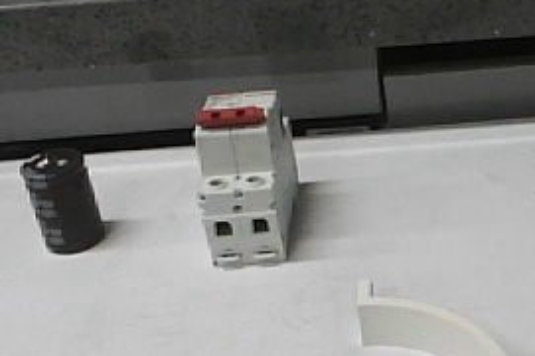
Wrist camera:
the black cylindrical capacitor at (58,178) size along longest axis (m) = 0.052
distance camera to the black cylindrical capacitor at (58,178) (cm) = 47.8
